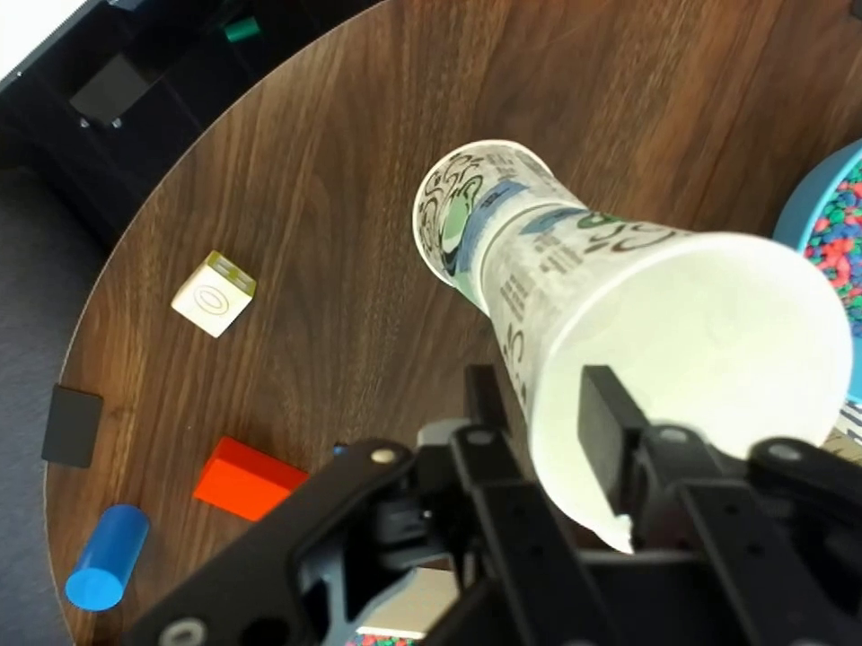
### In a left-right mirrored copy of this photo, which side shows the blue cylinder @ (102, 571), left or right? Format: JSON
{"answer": "right"}

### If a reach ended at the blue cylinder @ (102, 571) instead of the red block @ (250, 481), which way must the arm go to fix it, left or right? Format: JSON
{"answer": "right"}

